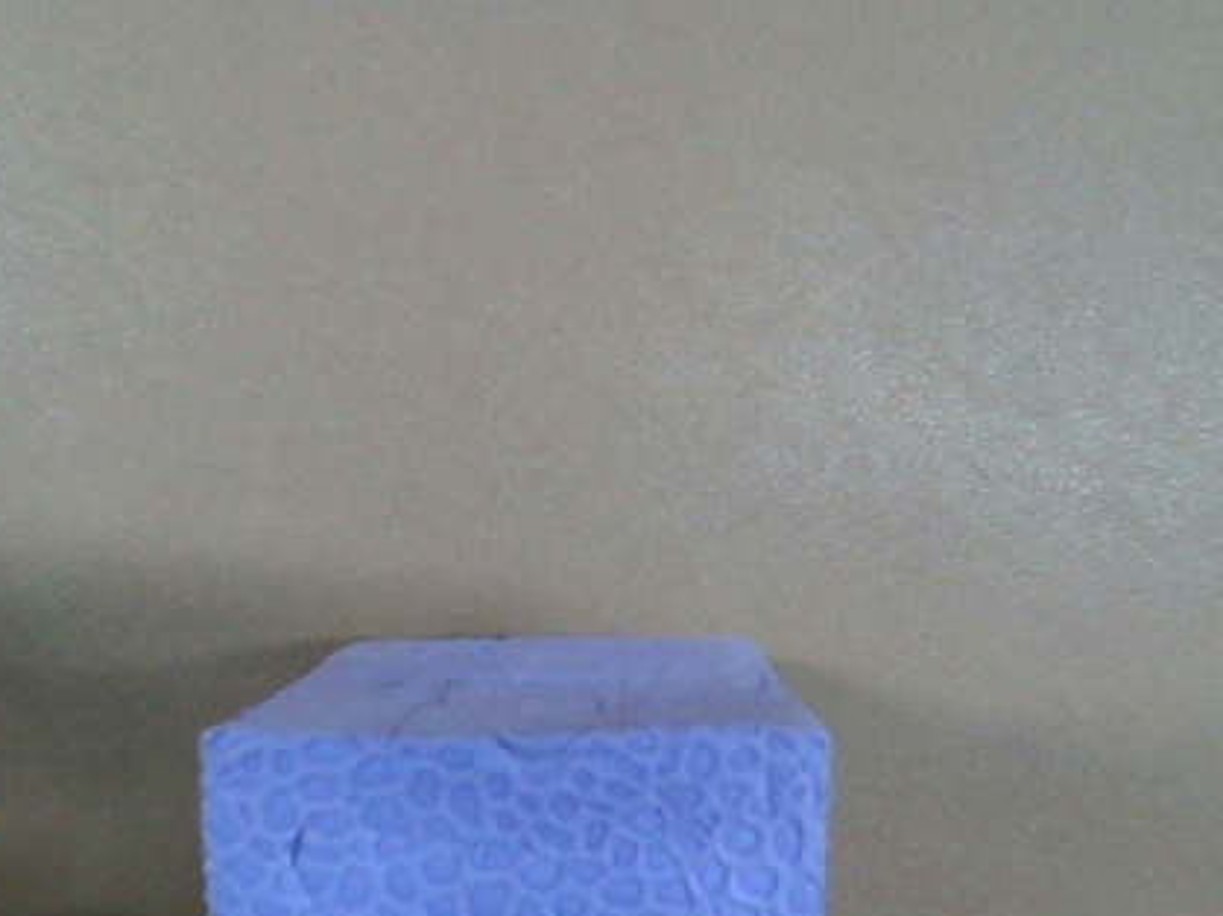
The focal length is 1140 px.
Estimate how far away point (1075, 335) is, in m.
0.191
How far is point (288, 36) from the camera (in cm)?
18.4
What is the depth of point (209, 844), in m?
0.106
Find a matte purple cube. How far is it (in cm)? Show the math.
Pixel: (528, 853)
Endpoints: (206, 869), (823, 869)
Apparent size = 823 - 206 = 617 px
True size ≈ 5.9 cm
Distance = focal length * true size / apparent size = 1140 * 5.9 / 617 = 10.9 cm
